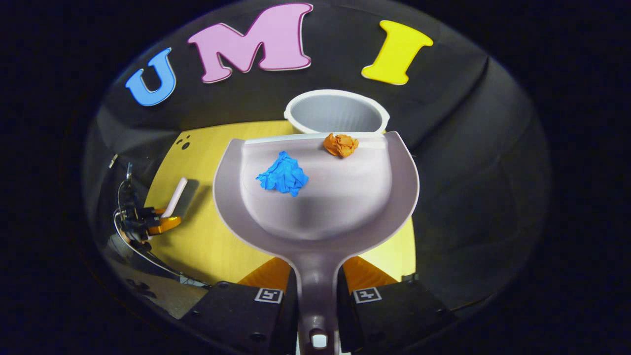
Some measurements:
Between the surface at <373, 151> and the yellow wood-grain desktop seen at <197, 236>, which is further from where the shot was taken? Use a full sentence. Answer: As for the yellow wood-grain desktop seen at <197, 236> and the surface at <373, 151>, the farther away is the yellow wood-grain desktop seen at <197, 236>.
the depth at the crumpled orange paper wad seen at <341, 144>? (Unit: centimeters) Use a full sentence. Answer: In this image, the depth of the crumpled orange paper wad seen at <341, 144> is roughly 16.8 cm.
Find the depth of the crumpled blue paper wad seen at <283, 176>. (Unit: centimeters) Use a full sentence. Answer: The camera is separated from the crumpled blue paper wad seen at <283, 176> by 17.3 cm.
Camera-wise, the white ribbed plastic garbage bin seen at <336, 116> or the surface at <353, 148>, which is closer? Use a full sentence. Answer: Comparing the white ribbed plastic garbage bin seen at <336, 116> with the surface at <353, 148>, the nearer to the camera is the surface at <353, 148>.
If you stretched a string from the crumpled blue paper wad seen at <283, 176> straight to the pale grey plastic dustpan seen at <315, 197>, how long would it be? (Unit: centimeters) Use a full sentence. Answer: The crumpled blue paper wad seen at <283, 176> and the pale grey plastic dustpan seen at <315, 197> are 4.5 cm apart.
